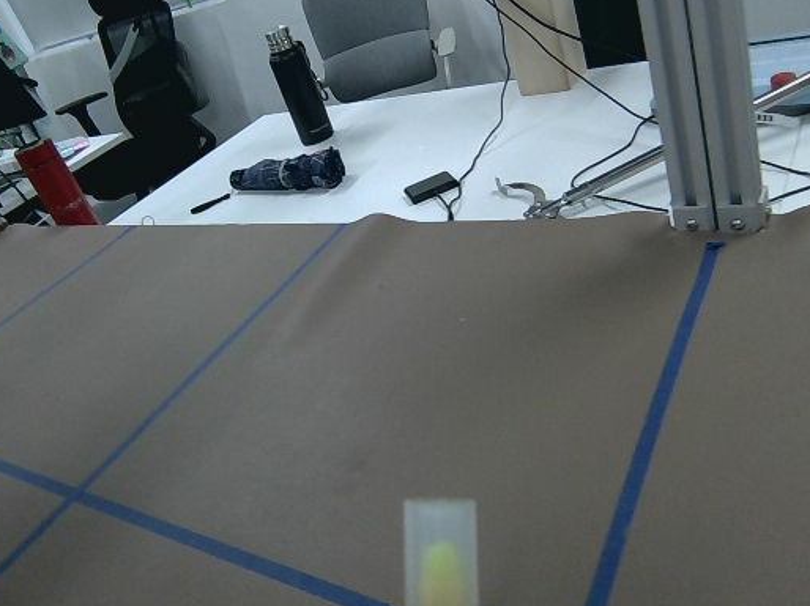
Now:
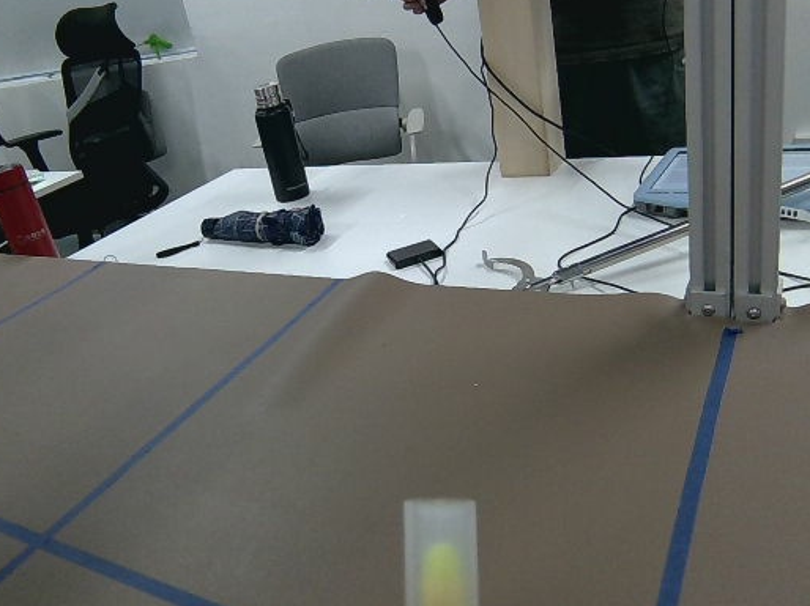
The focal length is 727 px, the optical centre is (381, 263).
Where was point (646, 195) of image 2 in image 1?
hidden
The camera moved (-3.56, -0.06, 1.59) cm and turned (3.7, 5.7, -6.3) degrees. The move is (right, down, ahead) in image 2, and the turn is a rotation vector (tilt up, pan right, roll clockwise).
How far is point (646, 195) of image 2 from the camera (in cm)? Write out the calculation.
Match in image 1: hidden, so can't triangulate
Depth ≈ 105.5 cm
